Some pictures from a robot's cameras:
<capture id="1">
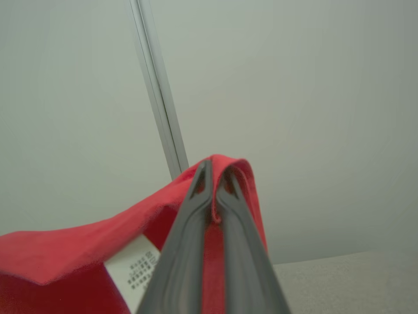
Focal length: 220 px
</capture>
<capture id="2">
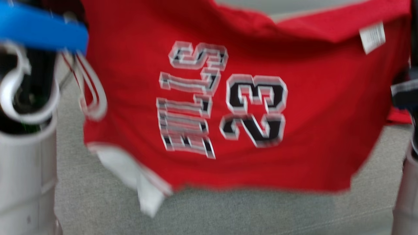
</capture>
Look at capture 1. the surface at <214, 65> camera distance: 0.61 metres
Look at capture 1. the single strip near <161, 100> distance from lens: 0.66 metres
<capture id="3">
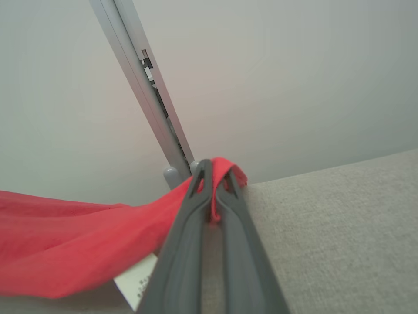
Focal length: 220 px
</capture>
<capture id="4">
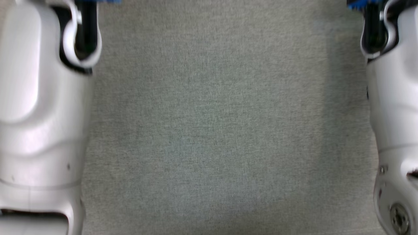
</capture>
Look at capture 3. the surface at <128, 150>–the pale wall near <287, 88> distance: 0.37 metres
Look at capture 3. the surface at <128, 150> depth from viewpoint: 0.50 metres
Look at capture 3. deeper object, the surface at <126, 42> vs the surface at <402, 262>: the surface at <126, 42>
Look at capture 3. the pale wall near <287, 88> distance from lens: 0.40 metres
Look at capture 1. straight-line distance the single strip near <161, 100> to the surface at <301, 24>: 0.44 metres
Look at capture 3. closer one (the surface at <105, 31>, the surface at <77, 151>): the surface at <105, 31>
